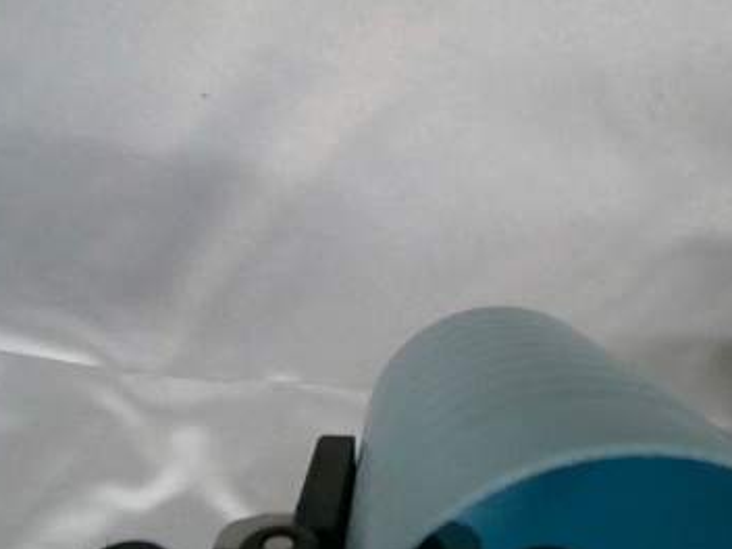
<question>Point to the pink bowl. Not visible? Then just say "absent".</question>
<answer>absent</answer>
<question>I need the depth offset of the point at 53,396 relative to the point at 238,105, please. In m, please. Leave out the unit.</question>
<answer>0.048</answer>
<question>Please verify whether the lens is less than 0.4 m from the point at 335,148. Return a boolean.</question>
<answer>True</answer>
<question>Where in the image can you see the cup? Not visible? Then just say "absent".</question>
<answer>572,485</answer>
